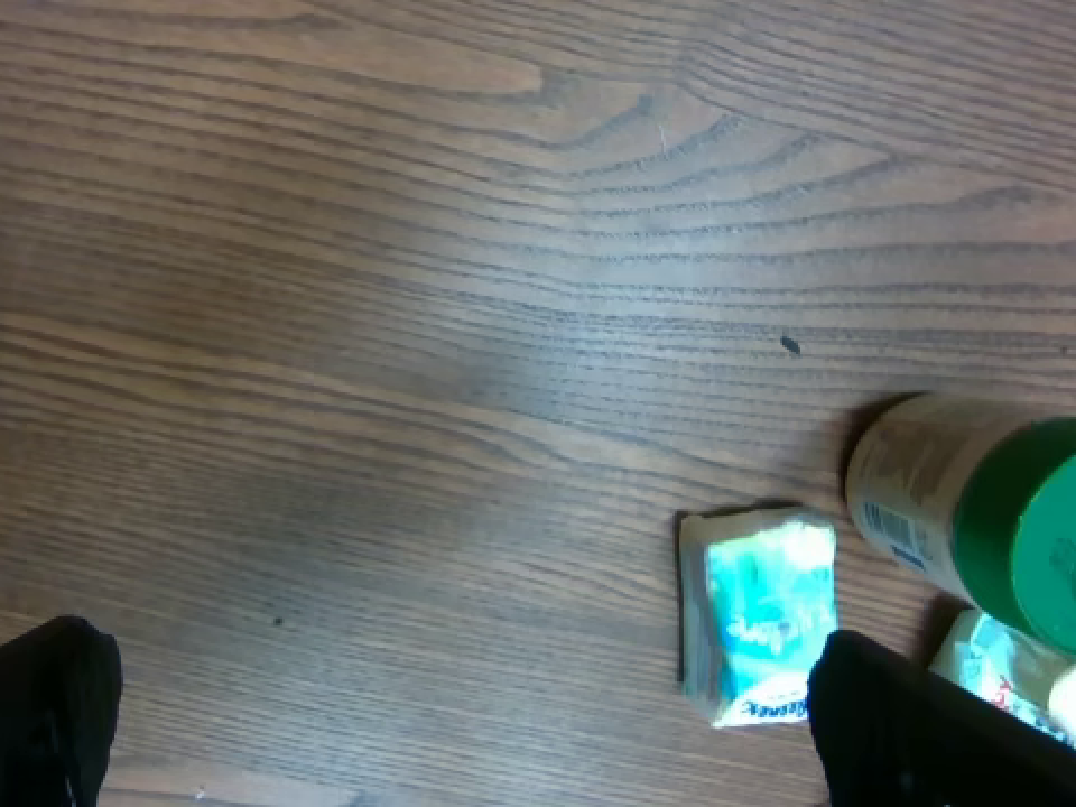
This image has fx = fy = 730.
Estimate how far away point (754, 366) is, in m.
0.271
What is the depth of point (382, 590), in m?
0.278
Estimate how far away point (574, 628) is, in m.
0.283
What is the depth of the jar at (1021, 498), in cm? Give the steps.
True size ~ 6.3 cm
Edges: (999, 618), (1039, 409)
Apparent size = sqrt((1039 - 999)**2 + (618 - 409)**2) = 213 px
Depth = focal length * true size / apparent size = 730 * 6.3 / 213 = 21.6 cm
